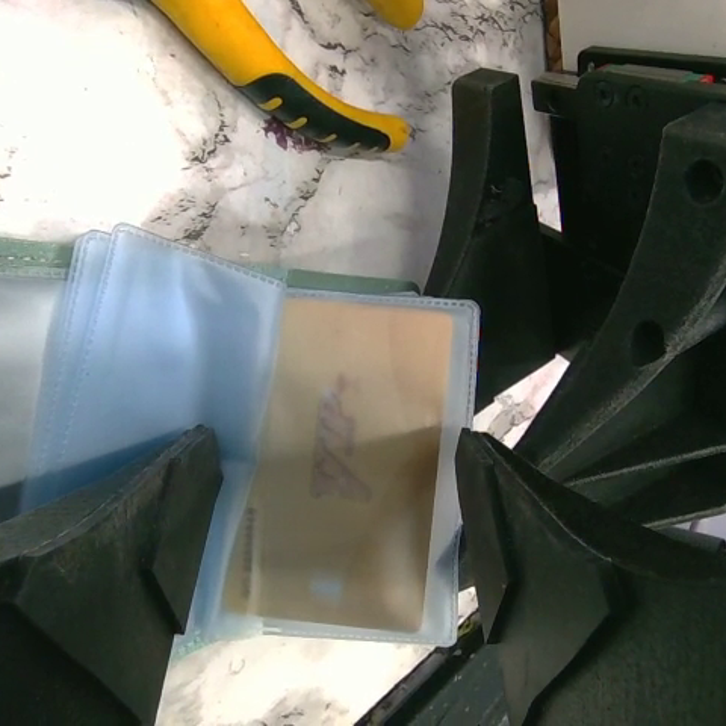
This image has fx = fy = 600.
At its longest, the tan card measures roughly 82 mm.
To fit around the tan card, the fingers should spread 46 mm.
In camera coordinates, the tan card has a depth of 152 mm.
